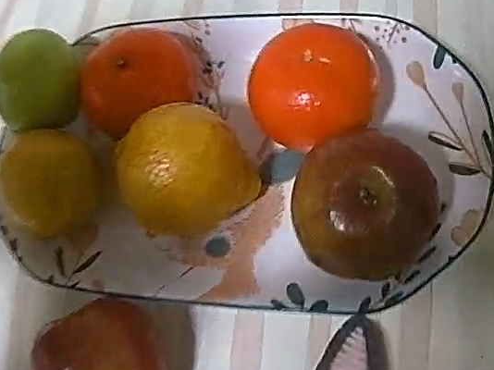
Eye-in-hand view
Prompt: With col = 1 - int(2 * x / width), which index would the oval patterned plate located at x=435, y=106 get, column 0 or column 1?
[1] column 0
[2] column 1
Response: 1

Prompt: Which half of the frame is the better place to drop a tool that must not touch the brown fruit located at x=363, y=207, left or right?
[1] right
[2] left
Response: 2

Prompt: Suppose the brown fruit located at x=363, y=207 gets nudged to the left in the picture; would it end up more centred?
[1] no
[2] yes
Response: 2

